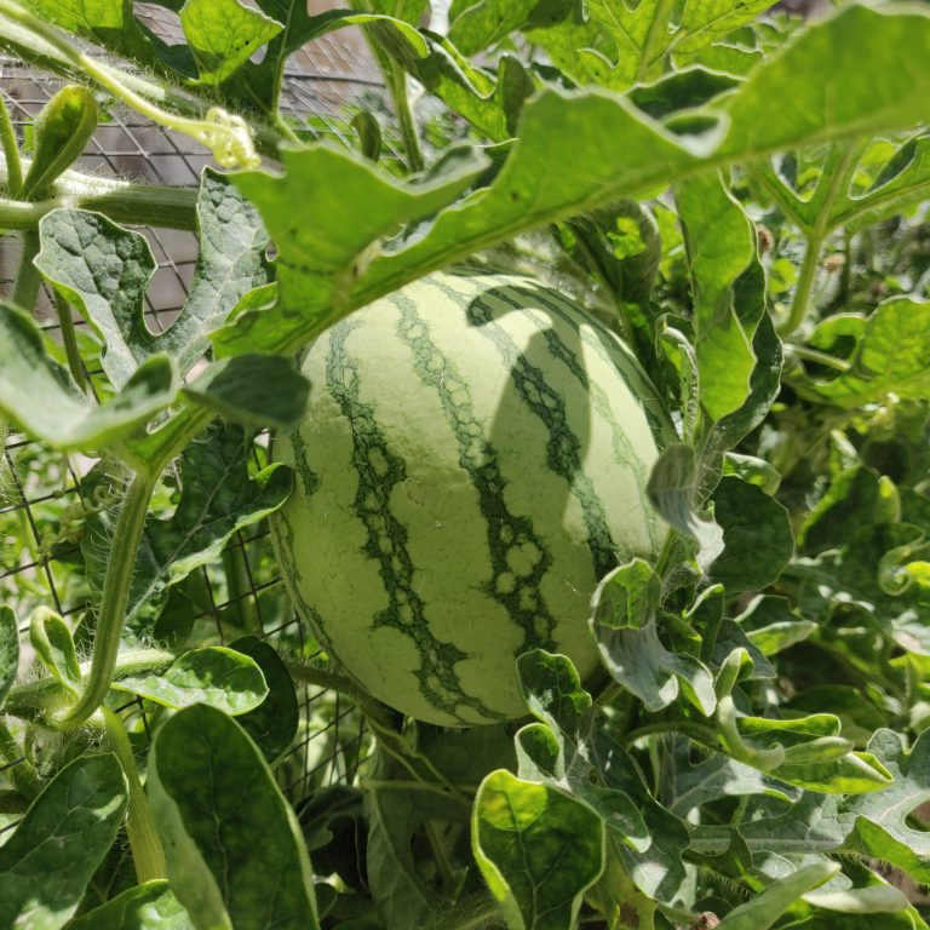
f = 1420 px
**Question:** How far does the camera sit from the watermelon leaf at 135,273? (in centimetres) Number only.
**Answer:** 55.5

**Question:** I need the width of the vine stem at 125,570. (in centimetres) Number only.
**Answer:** 0.8

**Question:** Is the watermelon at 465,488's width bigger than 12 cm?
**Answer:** yes

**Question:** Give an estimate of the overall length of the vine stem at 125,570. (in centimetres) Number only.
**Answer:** 12.2

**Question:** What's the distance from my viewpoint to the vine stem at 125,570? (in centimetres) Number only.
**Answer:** 52.3

